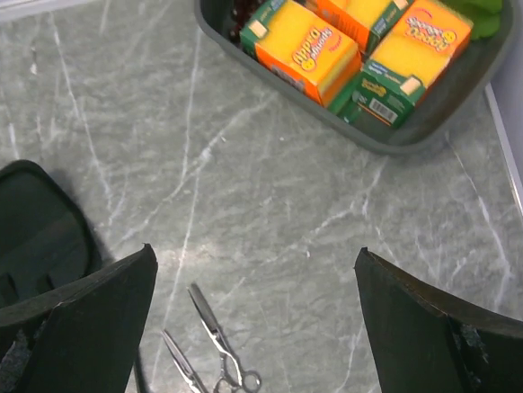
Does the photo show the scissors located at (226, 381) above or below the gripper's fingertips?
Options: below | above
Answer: below
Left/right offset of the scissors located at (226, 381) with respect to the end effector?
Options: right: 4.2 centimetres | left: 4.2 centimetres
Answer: left: 4.2 centimetres
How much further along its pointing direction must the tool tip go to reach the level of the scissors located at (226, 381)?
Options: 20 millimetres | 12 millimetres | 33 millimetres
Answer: 33 millimetres
